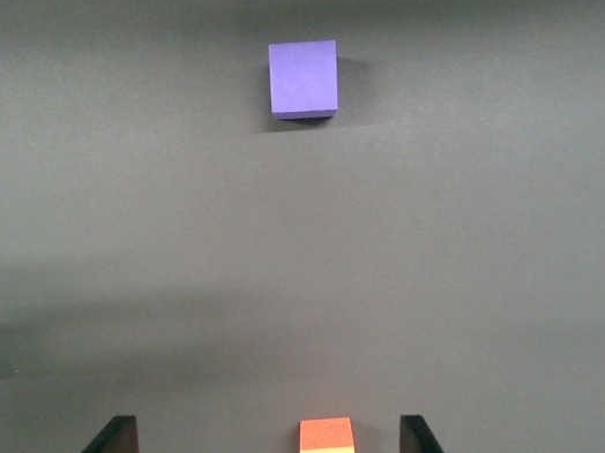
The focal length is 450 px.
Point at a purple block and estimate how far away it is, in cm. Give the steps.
Pixel: (303, 67)
Edge pixels: (271, 80), (336, 78)
Size in the image = sqrt((336 - 271)^2 + (80 - 78)^2) = 65 px
Actual size ≈ 6.1 cm
Distance from the camera = focal length * actual size / size in the image = 450 * 6.1 / 65 = 42.2 cm
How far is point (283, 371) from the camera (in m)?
0.54
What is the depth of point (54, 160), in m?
0.49
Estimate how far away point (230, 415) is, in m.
0.55
